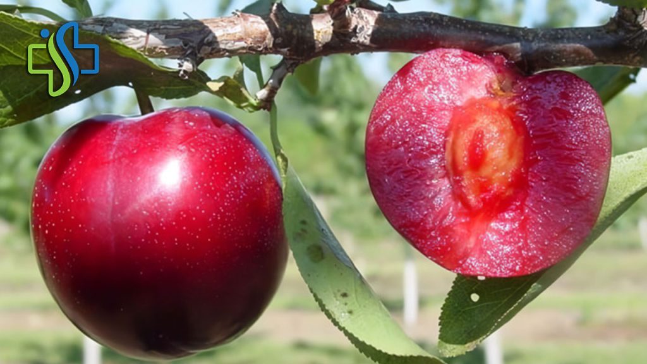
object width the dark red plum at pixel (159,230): 6.1cm
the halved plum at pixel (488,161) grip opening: 5.3cm
